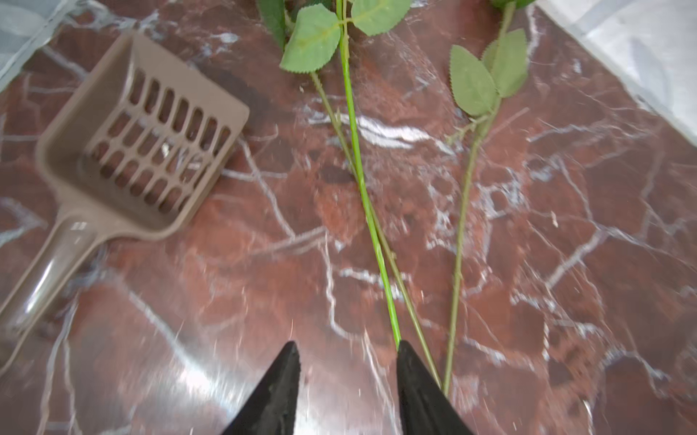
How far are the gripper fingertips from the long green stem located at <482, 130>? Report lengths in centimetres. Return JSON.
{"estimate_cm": 20.9}
